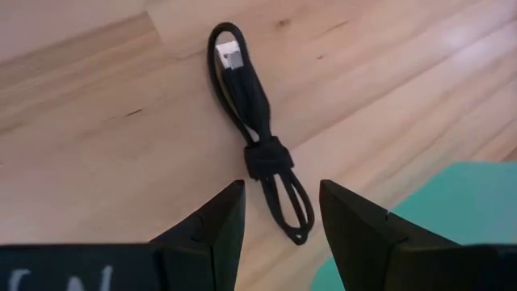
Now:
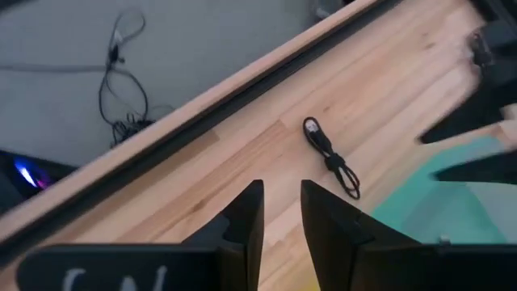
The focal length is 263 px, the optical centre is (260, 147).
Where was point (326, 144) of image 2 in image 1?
[259, 109]
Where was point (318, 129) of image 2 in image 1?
[244, 66]
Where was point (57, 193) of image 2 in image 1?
out of view
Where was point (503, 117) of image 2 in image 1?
out of view
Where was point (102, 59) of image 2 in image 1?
out of view
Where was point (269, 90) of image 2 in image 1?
out of view
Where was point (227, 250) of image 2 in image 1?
on the gripper
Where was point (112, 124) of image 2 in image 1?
out of view
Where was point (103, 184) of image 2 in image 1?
out of view
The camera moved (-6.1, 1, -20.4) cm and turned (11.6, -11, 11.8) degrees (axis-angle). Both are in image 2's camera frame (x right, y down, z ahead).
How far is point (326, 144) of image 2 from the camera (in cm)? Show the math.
In image 1: (259, 109)
Lens distortion: small
Without the rotation = (259, 109) rotated by (-11.6, 11, -11.8) degrees = (307, 158)
Disparity in x = 307 - 326 = -19 px
Pixels from centre = 307 - 260 = 47 px
Depth = (focal length * move right - pixels from centre * move ahead) / disparity = (263 * (-6.1) - 47 * (-20.4)) / (-19) = (-1604.3 - (-958.8)) / (-19) = -645.5 / (-19) = 34.0 cm
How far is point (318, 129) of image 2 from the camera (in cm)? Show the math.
In image 1: (244, 66)
Lens distortion: small
Without the rotation = (244, 66) rotated by (-11.6, 11, -11.8) degrees = (284, 121)
Disparity in x = 284 - 318 = -34 px
Pixels from centre = 284 - 260 = 24 px
Depth = (focal length * move right - pixels from centre * move ahead) / disparity = (263 * (-6.1) - 24 * (-20.4)) / (-34) = (-1604.3 - (-489.6)) / (-34) = -1114.7 / (-34) = 32.8 cm
